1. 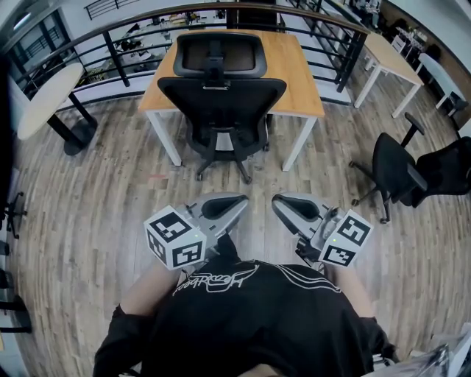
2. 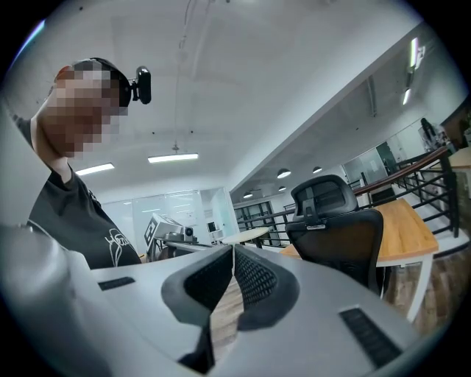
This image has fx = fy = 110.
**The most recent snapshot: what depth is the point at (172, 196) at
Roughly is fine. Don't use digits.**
eleven feet

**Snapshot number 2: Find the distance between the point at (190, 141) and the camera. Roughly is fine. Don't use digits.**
ten feet

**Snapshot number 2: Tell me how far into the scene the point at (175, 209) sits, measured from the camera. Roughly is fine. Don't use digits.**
eleven feet

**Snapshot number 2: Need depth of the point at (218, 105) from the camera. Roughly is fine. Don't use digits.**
seven feet

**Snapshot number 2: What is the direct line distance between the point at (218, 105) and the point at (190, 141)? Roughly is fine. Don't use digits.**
four feet

